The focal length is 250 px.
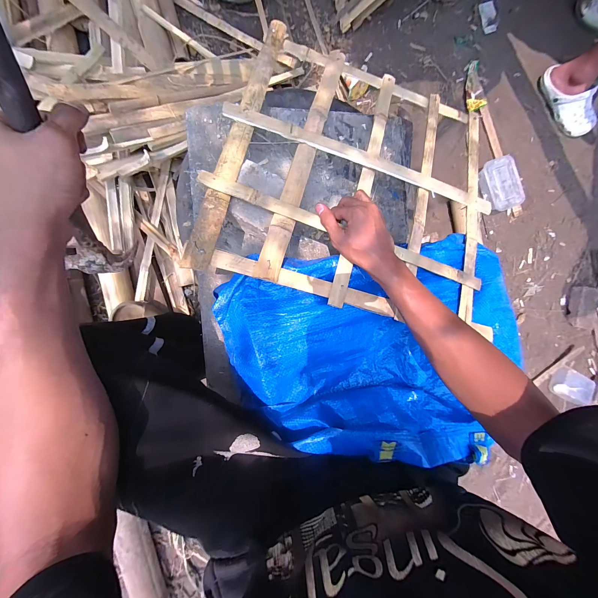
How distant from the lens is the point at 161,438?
0.891 ft

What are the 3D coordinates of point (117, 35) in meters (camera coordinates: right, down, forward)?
(-0.363, -0.526, 0.504)

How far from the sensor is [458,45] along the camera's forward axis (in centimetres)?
85.4

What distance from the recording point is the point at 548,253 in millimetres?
946

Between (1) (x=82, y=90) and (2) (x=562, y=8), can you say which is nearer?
(1) (x=82, y=90)

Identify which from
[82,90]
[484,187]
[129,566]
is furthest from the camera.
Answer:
[484,187]

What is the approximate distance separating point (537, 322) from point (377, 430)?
39.46 inches

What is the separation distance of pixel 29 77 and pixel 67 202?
0.48m

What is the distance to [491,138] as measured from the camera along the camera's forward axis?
89.0 centimetres

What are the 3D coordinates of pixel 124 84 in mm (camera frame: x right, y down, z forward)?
(-356, -439, 516)

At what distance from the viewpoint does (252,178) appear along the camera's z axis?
1.338 feet

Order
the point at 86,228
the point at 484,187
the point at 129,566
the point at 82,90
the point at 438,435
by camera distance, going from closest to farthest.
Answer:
the point at 86,228 < the point at 438,435 < the point at 82,90 < the point at 129,566 < the point at 484,187

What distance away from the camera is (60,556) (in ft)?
0.59

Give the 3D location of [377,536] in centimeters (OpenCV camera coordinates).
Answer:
(7.0, 21.1, 22.4)

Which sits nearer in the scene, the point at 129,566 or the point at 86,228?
the point at 86,228

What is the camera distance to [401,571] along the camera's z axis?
19.1 centimetres

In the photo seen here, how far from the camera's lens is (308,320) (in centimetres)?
39.7

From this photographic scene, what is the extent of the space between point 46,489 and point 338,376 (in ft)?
1.15

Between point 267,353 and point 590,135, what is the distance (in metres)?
1.41

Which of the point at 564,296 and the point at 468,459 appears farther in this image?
the point at 564,296

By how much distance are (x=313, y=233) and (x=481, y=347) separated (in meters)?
0.34

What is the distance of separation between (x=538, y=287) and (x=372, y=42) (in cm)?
102.1

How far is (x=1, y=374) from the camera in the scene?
18.4cm
